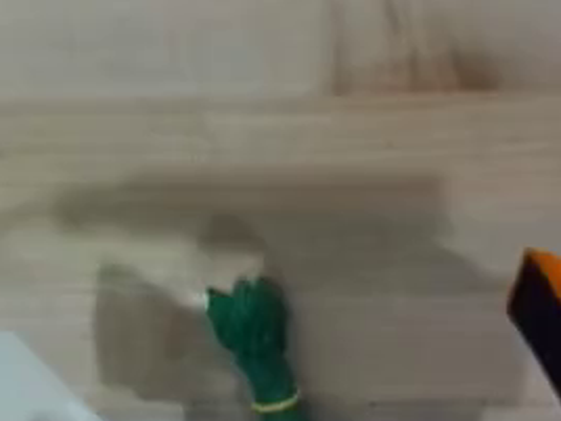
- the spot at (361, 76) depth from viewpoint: 14.1 inches.
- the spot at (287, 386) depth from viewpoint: 13.1 inches.
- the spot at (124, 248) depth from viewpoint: 13.5 inches.
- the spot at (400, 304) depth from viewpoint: 13.8 inches.
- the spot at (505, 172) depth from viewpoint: 14.1 inches.
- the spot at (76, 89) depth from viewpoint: 13.7 inches.
